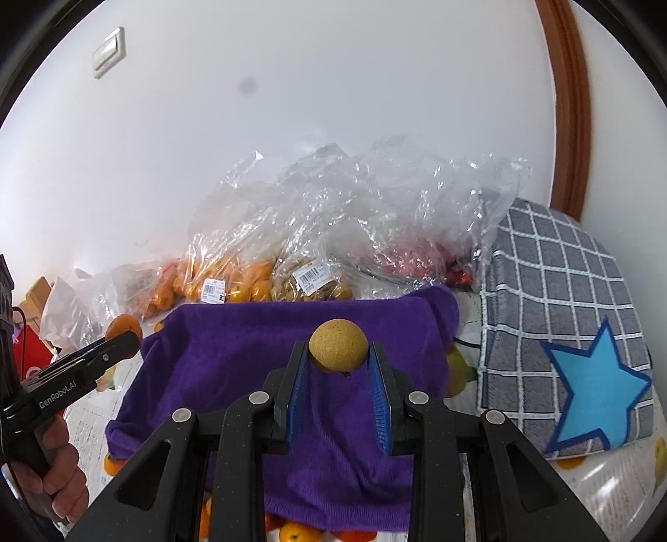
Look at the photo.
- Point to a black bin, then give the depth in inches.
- not found
